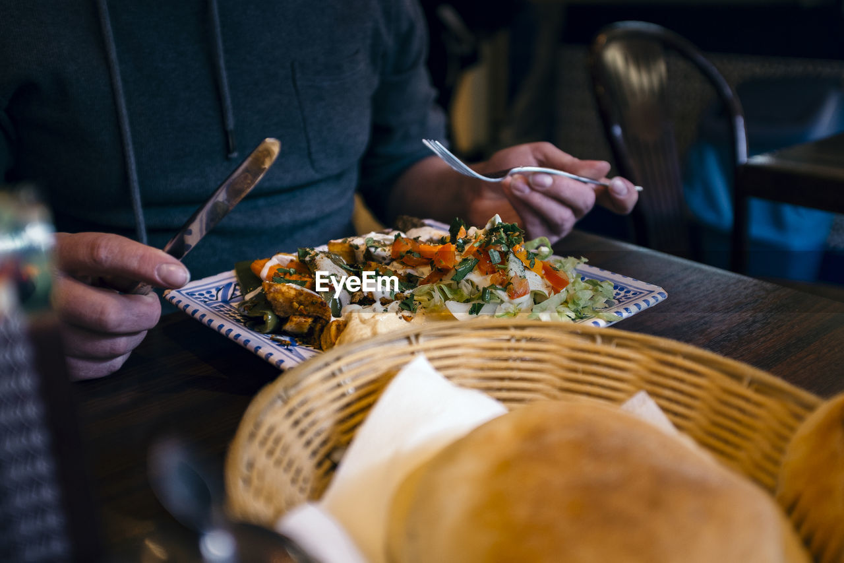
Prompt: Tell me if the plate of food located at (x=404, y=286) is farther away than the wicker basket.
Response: yep

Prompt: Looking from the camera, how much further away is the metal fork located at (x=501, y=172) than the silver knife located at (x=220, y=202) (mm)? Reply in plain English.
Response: Something like 162 mm.

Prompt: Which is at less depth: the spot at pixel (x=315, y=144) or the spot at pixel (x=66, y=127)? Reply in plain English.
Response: The nearer one is the spot at pixel (x=66, y=127).

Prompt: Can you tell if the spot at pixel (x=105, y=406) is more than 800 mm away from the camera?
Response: nope

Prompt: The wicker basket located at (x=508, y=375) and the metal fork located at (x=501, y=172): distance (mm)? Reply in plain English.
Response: 254 mm

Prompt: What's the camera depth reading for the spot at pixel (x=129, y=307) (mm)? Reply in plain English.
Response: That's 488 mm.

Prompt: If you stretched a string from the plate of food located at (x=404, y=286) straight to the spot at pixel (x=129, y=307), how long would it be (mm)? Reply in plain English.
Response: ~164 mm

